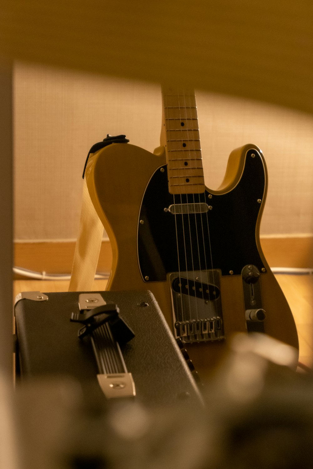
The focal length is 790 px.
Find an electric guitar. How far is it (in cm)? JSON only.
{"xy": [191, 236], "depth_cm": 112.6}
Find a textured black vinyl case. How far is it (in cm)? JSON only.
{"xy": [78, 355], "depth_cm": 76.7}
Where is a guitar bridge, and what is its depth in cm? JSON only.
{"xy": [196, 305], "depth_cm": 111.0}
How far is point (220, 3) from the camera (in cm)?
46.7
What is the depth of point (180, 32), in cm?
46.9
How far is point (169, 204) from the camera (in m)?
1.123
